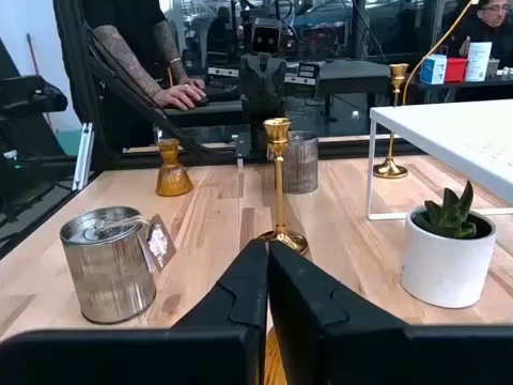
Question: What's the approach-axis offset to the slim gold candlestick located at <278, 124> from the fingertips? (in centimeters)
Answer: 28.2 cm

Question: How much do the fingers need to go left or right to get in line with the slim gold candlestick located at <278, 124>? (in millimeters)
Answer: right: 31 mm

